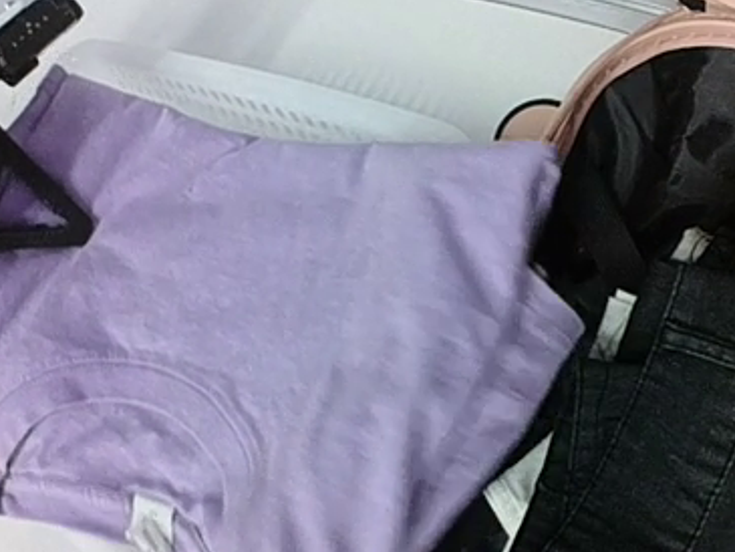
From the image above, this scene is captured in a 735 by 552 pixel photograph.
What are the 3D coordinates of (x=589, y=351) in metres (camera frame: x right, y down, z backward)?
(0.110, 0.038, -0.331)

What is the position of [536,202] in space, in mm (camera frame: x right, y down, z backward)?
(65, -29, -262)

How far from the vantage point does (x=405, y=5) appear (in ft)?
1.62

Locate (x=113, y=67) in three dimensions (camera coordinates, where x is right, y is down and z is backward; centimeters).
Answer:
(-17.3, -13.9, -43.4)

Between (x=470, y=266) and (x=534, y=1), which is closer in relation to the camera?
(x=470, y=266)

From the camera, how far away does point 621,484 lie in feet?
0.87

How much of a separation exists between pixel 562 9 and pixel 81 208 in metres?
0.34

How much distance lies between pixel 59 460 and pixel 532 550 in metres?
0.23

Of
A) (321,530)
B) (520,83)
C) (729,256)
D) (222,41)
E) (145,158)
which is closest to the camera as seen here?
(321,530)

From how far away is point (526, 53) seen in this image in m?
0.44

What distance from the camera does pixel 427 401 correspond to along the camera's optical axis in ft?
0.82

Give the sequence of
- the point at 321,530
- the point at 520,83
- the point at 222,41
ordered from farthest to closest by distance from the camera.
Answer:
1. the point at 222,41
2. the point at 520,83
3. the point at 321,530

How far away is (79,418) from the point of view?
1.062 feet

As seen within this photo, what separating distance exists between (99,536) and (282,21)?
0.40 metres

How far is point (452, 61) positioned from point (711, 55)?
0.20m

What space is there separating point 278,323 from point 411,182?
83 millimetres

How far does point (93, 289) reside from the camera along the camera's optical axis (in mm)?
353

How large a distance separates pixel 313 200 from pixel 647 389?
17.1 cm

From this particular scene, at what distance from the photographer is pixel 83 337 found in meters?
0.35

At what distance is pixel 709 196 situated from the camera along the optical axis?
1.164 feet

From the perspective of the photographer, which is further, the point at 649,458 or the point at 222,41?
the point at 222,41

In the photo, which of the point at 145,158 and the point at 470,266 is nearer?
the point at 470,266

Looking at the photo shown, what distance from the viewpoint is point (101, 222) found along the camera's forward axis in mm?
357
